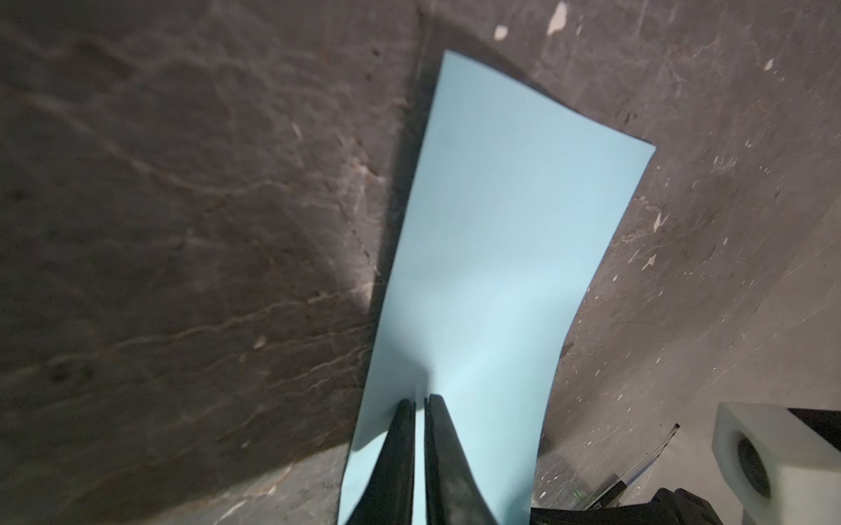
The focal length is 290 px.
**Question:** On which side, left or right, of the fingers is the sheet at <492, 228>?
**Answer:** Right.

